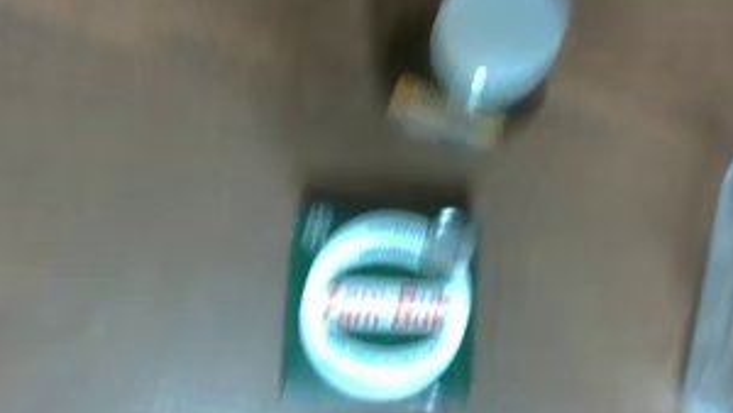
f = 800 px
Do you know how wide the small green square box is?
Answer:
~6.2 cm.
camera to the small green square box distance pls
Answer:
~26.8 cm.
